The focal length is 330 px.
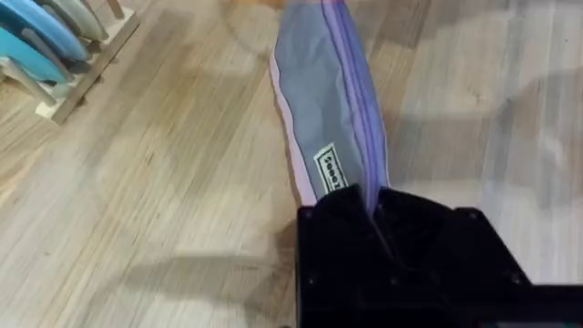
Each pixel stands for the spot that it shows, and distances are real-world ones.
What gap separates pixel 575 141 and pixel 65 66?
484mm

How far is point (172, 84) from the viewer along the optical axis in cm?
31.1

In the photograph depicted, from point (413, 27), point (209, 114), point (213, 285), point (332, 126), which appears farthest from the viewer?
point (413, 27)

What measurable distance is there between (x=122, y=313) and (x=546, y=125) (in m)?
0.427

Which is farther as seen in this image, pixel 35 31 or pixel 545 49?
pixel 545 49

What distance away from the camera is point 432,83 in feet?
1.129

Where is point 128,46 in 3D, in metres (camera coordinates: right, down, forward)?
(-0.154, -0.117, 0.319)

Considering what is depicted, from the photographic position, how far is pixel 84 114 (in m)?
0.291

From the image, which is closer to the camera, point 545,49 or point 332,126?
point 332,126

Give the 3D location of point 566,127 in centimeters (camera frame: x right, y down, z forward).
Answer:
(28.8, -4.2, 34.4)

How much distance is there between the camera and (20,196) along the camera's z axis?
0.858ft

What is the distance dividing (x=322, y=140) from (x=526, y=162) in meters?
0.233

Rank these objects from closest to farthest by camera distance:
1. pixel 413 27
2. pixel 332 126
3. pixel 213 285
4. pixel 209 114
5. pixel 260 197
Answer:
pixel 332 126 < pixel 213 285 < pixel 260 197 < pixel 209 114 < pixel 413 27

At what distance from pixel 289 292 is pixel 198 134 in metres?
0.155

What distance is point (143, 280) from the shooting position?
0.250m

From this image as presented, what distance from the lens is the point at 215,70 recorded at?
0.321 m

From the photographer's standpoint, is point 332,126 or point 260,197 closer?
point 332,126

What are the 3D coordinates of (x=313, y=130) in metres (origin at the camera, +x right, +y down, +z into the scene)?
(0.017, -0.025, 0.228)

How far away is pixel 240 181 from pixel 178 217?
0.188 feet

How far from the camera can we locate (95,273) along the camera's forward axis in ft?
0.815

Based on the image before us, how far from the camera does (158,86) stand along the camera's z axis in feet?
1.011

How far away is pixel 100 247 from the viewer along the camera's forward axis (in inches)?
10.04

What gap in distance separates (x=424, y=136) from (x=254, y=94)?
16.8 centimetres
